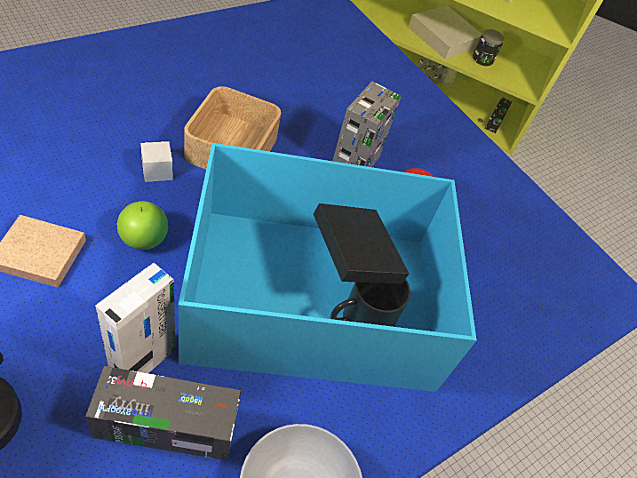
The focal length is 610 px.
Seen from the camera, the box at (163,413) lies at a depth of 78.7 centimetres.
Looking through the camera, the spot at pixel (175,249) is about 103.7 centimetres away.
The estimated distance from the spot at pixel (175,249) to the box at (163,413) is 32.8 centimetres.
